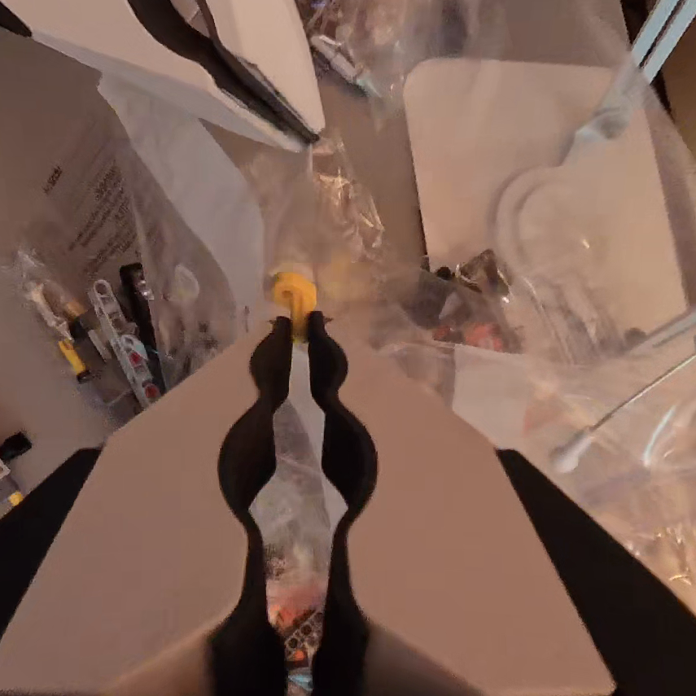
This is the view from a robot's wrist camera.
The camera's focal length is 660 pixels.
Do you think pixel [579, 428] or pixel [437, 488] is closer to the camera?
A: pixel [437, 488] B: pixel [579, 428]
A
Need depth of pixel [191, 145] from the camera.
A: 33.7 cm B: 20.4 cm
B
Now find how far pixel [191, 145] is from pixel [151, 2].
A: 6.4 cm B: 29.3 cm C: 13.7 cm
A
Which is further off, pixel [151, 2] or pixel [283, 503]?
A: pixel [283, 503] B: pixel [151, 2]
A
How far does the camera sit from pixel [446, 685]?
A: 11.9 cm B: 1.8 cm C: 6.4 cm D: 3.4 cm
C
